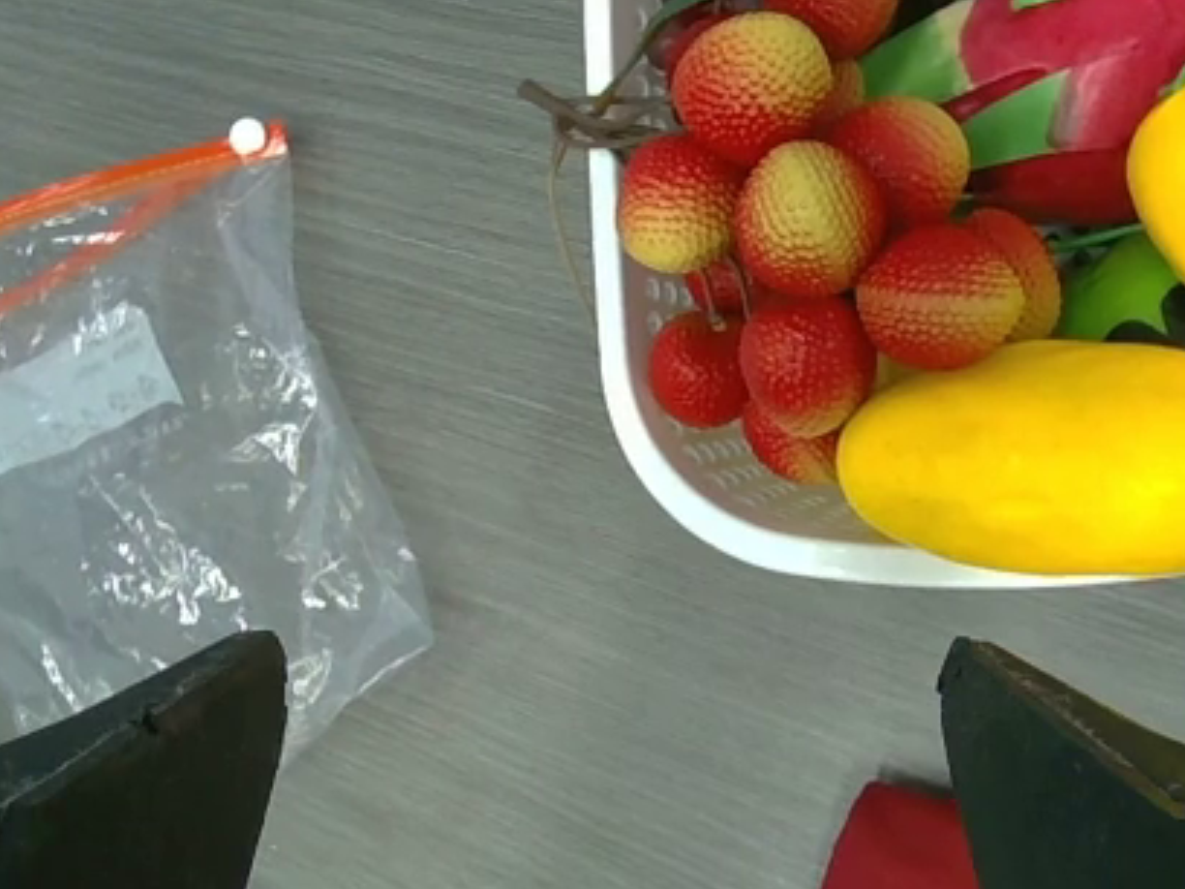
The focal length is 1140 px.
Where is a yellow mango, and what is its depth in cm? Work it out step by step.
Location: (1090, 460)
Edges: (1093, 344), (1093, 573)
Span in the image = 573 - 344 = 229 px
Physical span ~ 5.7 cm
Depth = focal length * physical span / span in the image = 1140 * 5.7 / 229 = 28.4 cm
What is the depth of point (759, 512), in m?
0.35
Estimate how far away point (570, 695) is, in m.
0.46
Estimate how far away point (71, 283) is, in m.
0.55
